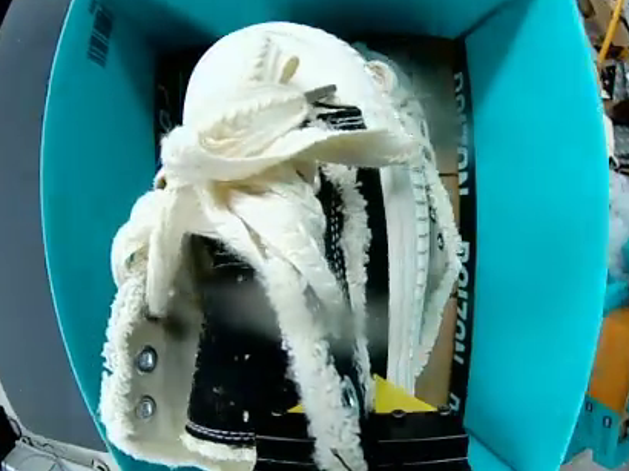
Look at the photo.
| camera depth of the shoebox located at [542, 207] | 17 cm |
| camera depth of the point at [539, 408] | 16 cm |
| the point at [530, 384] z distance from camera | 17 cm |
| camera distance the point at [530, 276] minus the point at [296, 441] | 11 cm |
